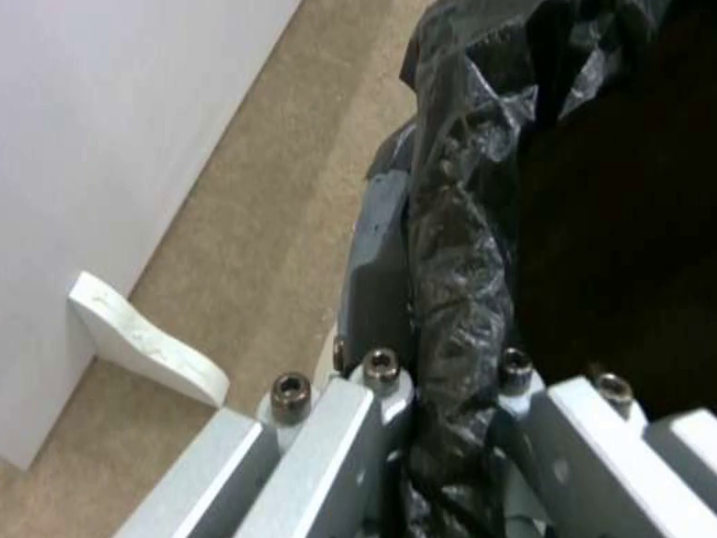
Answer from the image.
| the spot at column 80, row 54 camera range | 0.359 m |
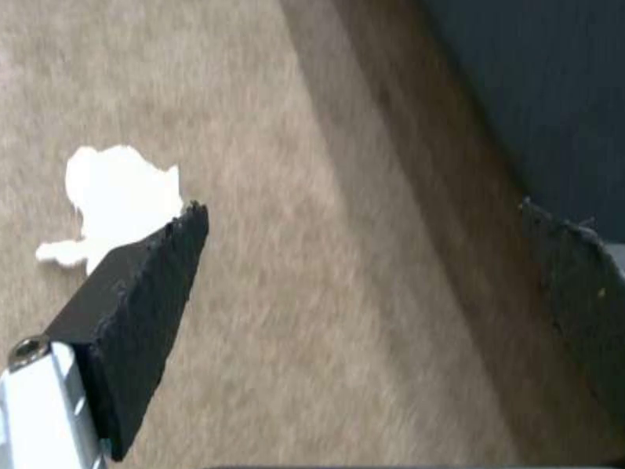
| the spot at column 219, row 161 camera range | 0.404 m |
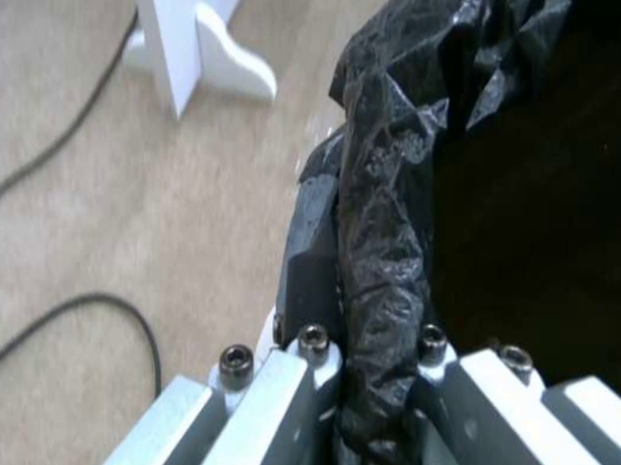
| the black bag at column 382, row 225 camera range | 0.105 m |
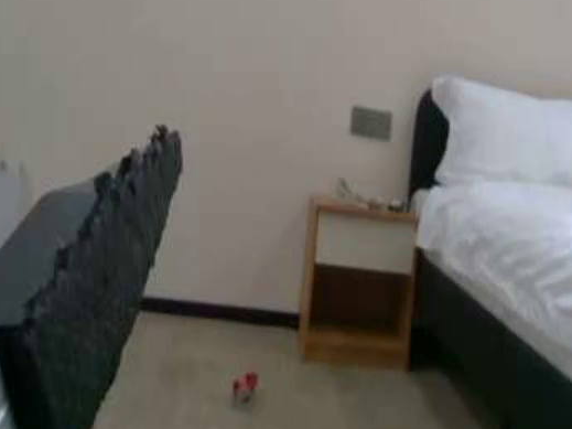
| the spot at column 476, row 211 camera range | 1.524 m |
